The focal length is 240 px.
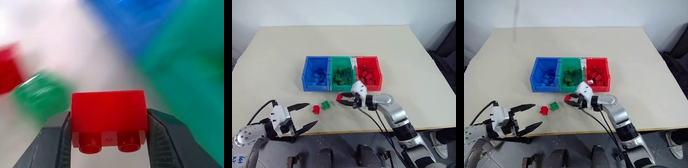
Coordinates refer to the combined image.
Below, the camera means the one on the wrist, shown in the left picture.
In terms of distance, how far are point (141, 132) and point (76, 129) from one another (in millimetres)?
26

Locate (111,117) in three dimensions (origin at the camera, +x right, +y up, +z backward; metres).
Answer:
(0.000, -0.013, -0.093)

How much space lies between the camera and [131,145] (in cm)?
9.2

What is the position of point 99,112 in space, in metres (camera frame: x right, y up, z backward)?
(-0.005, -0.012, -0.094)

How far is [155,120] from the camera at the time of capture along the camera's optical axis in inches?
3.37

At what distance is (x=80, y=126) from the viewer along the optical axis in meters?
0.09

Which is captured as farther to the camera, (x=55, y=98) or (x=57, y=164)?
(x=55, y=98)

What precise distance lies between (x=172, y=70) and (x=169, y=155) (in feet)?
0.27

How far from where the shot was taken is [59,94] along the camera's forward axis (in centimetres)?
16.6

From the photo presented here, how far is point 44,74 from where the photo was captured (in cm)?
17.6

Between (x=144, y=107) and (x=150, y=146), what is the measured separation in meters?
0.01

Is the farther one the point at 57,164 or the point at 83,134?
the point at 83,134

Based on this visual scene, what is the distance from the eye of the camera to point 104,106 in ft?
0.31

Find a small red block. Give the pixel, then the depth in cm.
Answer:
(108, 118), 9.3 cm

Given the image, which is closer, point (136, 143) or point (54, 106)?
point (136, 143)

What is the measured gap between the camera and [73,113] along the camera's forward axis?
0.09 meters

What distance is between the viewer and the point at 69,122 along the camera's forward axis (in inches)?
3.45
